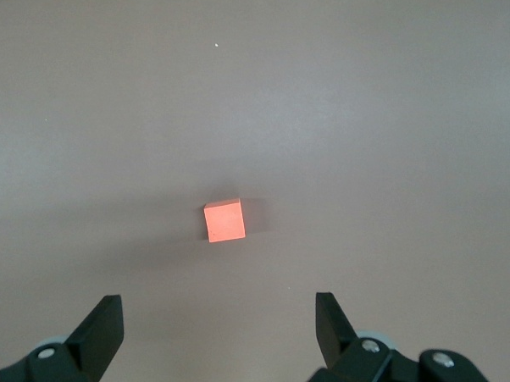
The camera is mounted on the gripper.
The distance separating the orange block from the fingertips is 15.3 in.
